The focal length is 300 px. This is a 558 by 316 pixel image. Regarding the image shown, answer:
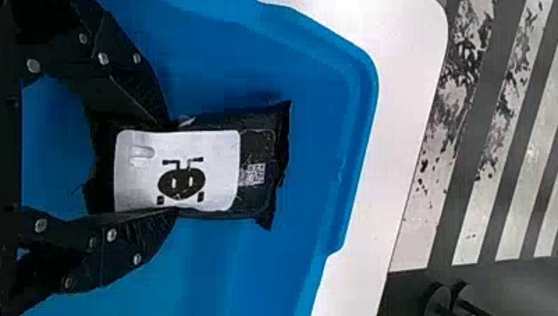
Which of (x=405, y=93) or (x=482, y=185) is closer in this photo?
(x=405, y=93)

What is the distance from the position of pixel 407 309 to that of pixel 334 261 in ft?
6.530

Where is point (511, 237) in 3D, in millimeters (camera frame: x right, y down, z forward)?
(2040, 698, 2658)

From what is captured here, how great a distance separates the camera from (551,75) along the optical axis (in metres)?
2.458

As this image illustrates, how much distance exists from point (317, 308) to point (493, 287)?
3.149 meters

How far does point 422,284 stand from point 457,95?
1.212 metres

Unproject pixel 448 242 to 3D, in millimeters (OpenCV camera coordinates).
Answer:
(1147, 575, 2046)

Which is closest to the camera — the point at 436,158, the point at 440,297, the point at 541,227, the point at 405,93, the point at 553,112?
the point at 405,93

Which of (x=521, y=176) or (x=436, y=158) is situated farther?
(x=521, y=176)

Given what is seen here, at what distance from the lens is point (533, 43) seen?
2174 millimetres

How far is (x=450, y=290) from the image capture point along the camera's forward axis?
2190 mm

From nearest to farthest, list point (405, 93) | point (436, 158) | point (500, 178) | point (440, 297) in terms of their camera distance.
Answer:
point (405, 93)
point (436, 158)
point (440, 297)
point (500, 178)

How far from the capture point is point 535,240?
3027 mm

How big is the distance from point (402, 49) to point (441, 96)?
1.607 metres

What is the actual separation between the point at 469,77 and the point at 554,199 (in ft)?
7.647

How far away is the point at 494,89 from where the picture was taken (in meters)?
1.987

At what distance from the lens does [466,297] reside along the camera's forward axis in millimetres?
2328

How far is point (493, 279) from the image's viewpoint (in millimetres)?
2614

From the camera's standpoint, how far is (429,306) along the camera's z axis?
79.08 inches

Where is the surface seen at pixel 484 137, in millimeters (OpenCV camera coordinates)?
(1394, -142, 2043)

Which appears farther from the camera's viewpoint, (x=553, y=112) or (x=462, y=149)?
(x=553, y=112)

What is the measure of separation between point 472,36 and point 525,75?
2.724 feet

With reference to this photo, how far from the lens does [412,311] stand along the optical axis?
1961 mm
